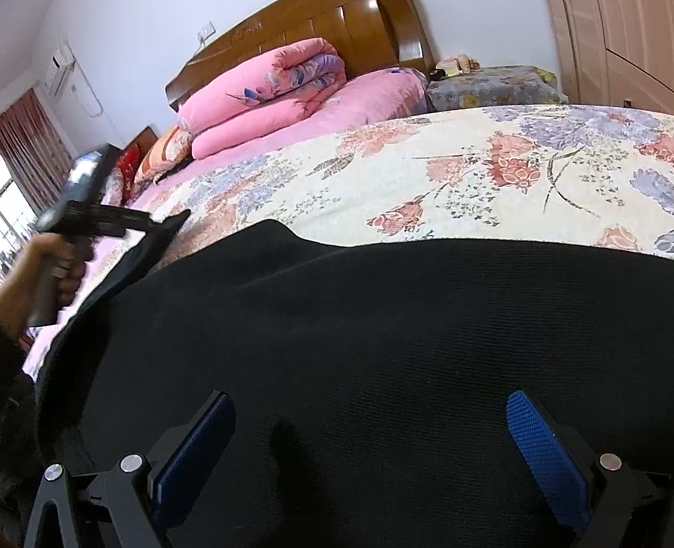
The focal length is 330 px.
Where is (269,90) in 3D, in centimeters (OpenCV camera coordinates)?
(-25.7, -66.9, 103.2)

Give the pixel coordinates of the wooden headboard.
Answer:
(316, 22)

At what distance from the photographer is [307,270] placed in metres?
0.189

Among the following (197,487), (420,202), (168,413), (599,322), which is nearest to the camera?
(197,487)

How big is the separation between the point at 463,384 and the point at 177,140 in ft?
5.633

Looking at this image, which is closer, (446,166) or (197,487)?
(197,487)

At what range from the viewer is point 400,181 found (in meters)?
0.271

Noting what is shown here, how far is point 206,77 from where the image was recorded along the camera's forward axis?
1670 millimetres

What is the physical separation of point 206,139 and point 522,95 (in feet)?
4.260

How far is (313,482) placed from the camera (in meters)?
0.107

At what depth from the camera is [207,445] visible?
3.29 inches

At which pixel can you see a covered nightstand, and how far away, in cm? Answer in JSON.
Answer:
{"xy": [491, 85], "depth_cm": 98.2}

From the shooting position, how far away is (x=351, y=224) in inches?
9.89

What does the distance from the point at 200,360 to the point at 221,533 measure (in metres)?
0.101

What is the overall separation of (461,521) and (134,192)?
120.27 inches

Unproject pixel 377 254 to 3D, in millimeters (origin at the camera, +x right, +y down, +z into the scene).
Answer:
(21, -10, 168)

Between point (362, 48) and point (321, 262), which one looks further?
point (362, 48)

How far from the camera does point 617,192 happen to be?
159 millimetres

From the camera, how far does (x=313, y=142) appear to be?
1.528ft
